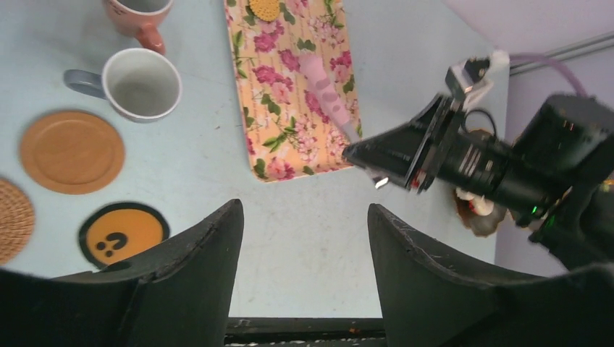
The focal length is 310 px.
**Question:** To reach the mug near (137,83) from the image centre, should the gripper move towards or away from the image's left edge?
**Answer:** towards

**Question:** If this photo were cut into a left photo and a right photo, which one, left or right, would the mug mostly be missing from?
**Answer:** right

